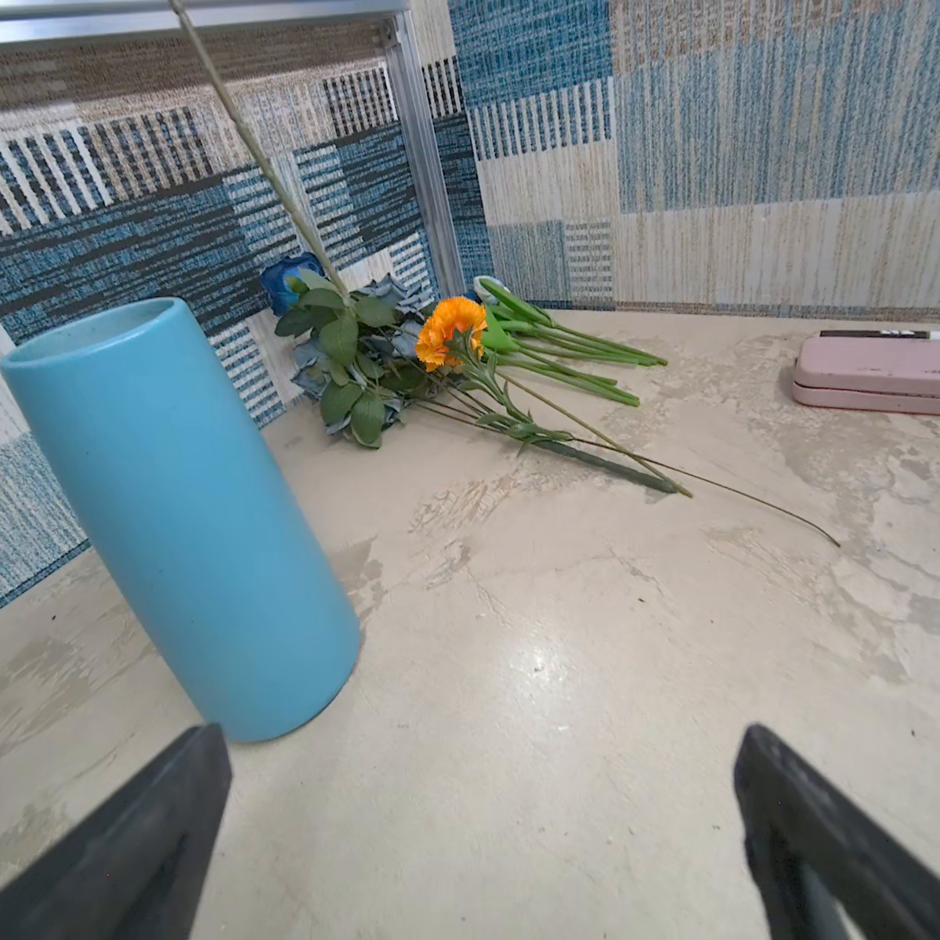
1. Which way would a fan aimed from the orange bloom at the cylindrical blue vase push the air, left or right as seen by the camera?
left
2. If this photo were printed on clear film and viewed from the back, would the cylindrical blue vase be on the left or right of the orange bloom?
right
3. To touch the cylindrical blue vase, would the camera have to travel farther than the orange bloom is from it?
no
